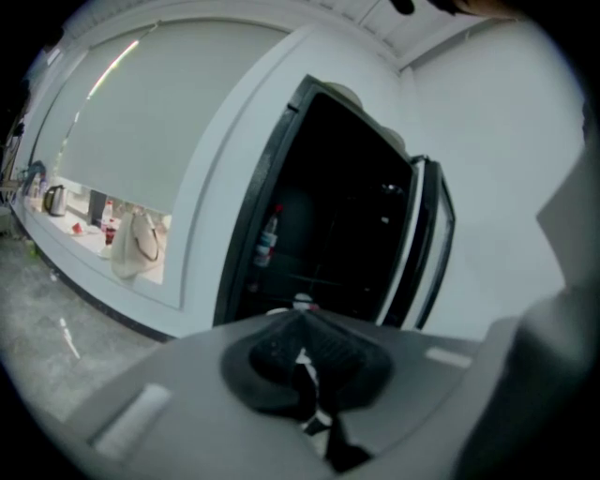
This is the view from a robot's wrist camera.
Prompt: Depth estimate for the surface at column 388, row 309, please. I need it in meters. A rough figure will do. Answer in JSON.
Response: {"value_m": 0.30}

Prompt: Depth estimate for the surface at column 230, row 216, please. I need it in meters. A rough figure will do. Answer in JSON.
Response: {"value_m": 0.51}

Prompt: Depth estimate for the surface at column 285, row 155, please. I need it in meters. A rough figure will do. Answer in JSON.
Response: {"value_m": 0.19}

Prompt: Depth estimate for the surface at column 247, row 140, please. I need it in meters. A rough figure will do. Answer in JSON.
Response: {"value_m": 0.49}

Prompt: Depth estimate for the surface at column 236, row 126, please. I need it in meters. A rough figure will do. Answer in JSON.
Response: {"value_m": 0.47}

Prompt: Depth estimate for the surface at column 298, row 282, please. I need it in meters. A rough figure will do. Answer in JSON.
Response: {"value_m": 0.55}

